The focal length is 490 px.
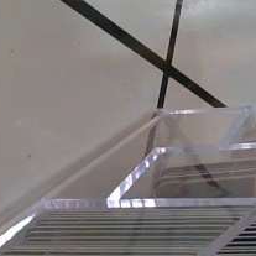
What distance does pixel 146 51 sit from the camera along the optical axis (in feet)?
0.52

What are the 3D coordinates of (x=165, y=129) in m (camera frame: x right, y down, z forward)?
(0.012, 0.000, 0.168)

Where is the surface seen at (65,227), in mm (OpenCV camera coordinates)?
(-14, 22, 107)

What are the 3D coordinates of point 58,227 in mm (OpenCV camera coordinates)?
(-15, 22, 107)

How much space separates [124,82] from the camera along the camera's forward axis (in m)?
0.15

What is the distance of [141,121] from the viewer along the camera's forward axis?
158 mm

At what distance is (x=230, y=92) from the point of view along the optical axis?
214mm

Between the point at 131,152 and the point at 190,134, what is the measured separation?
0.093 ft

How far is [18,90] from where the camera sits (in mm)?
113

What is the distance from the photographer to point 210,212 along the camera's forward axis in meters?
0.10

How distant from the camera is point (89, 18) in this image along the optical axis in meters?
0.13

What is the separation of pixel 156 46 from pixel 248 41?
0.08 m

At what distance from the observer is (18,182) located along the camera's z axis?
115 mm

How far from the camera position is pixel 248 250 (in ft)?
0.30
